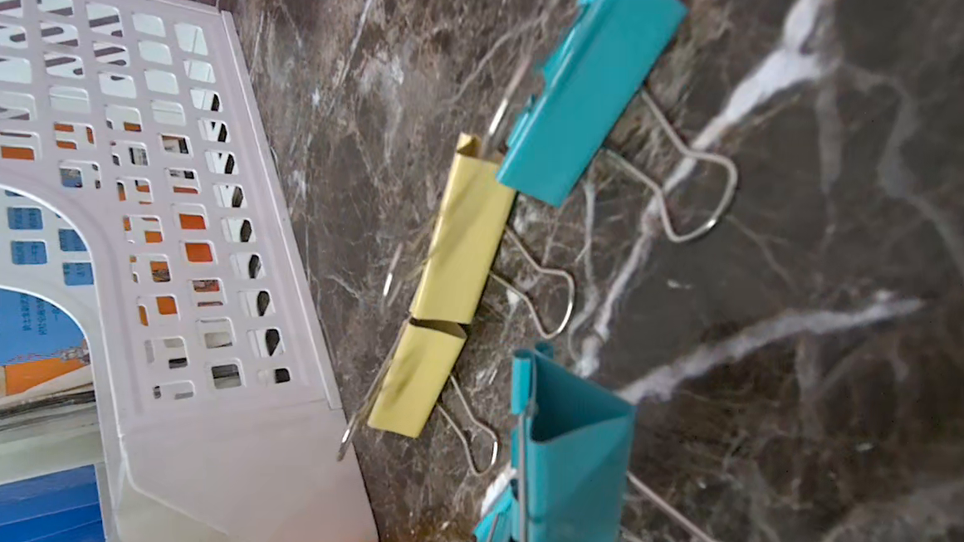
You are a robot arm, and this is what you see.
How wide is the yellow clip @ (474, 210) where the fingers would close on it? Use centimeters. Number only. 2.0
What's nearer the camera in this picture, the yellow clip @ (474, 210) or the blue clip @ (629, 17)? blue clip
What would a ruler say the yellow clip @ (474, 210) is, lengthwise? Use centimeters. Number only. 4.9
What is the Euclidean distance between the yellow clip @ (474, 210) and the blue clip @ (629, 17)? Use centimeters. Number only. 6.5
